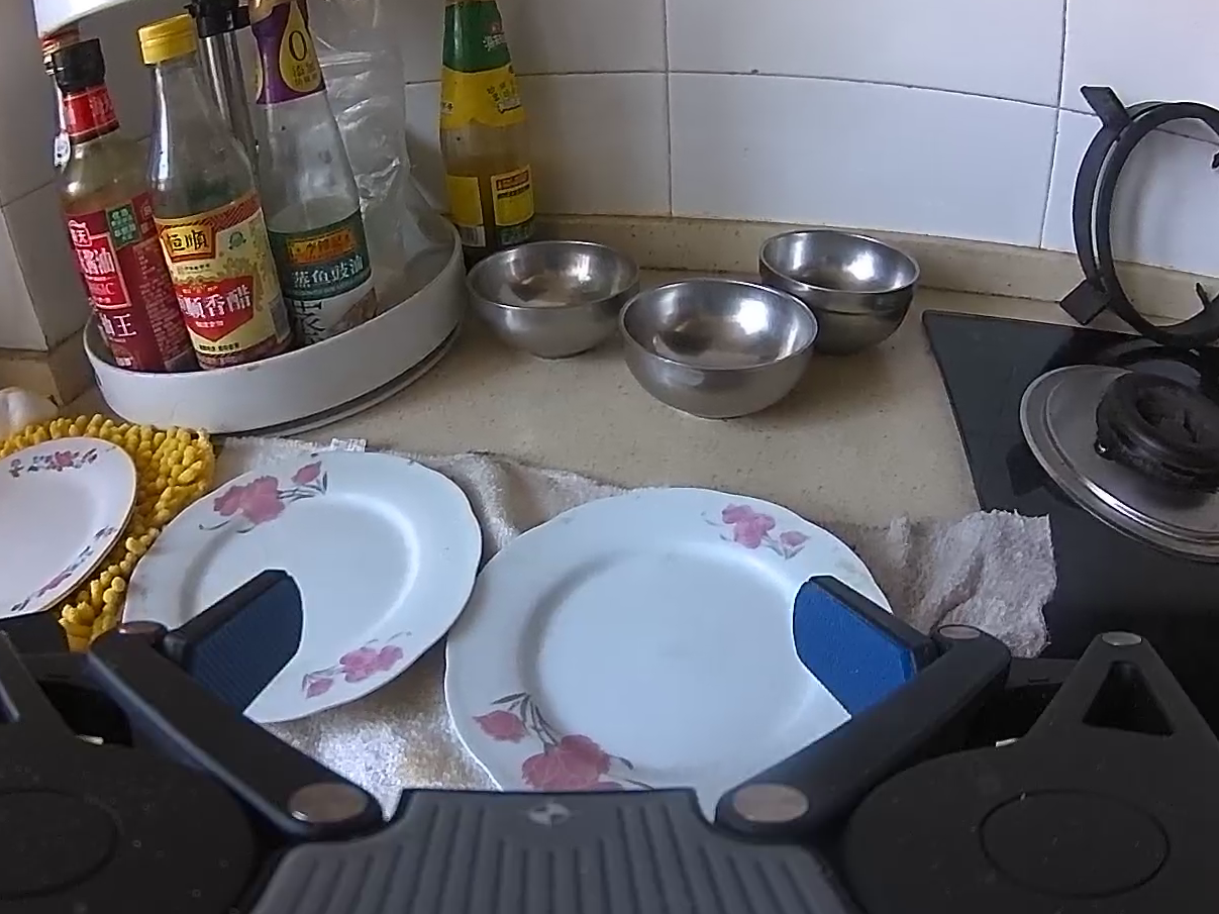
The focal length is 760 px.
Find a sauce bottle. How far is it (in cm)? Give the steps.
Pixel: (483, 153)
Opposite edges: (440, 113), (521, 104)
Size in pixels = sqrt((521 - 440)^2 + (113 - 104)^2) = 81 px
Actual size: about 6.0 cm
Distance = focal length * actual size / size in pixels = 760 * 6.0 / 81 = 56.3 cm
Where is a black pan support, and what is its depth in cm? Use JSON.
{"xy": [1128, 125], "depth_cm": 40.8}
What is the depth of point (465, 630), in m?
0.293
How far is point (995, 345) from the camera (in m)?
0.475
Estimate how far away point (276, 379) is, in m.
0.427
